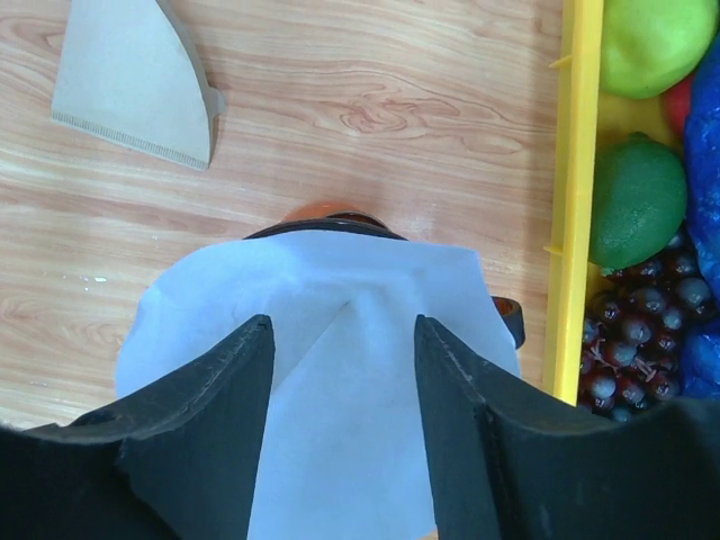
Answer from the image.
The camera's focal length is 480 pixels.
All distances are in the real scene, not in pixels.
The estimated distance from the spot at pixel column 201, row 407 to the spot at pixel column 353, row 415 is 6.4 cm.
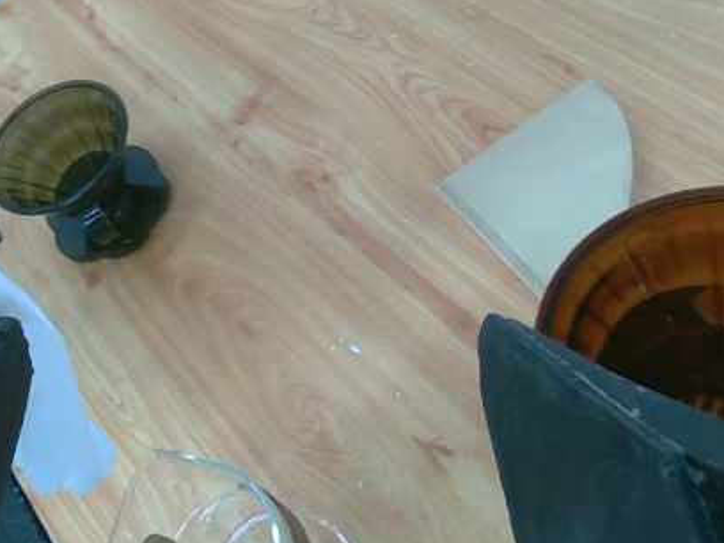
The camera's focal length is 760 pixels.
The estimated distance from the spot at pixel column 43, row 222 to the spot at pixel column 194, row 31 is 20.1 cm.
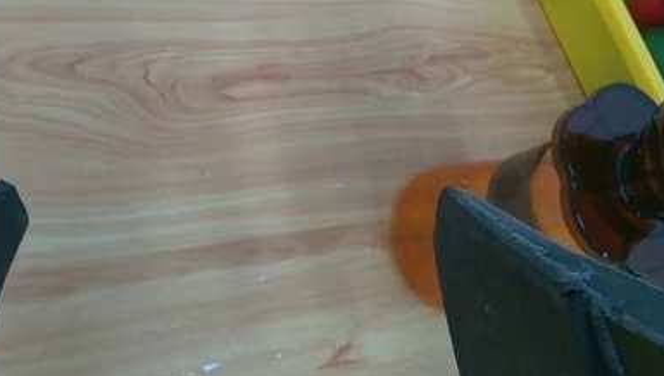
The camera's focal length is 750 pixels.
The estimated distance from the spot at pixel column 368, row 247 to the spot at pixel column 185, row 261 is 11.2 cm.
